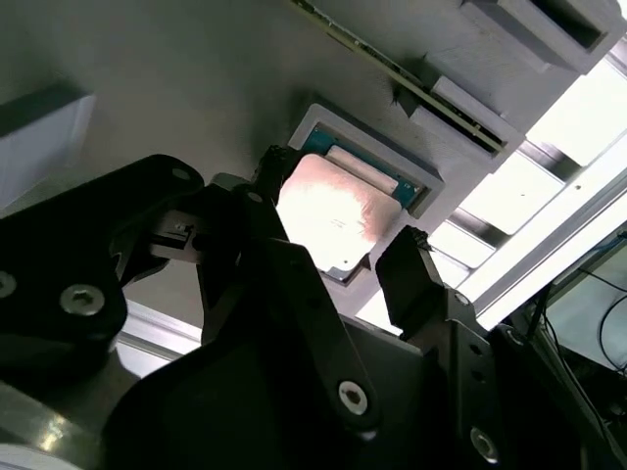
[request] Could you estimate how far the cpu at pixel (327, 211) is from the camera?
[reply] 0.145 m
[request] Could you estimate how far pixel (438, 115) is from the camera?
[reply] 0.117 m
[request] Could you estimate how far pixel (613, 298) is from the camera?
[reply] 1.112 m
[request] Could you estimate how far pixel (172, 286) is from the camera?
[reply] 0.189 m
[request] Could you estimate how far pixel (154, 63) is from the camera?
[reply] 0.132 m
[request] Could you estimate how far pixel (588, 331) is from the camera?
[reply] 1.196 m
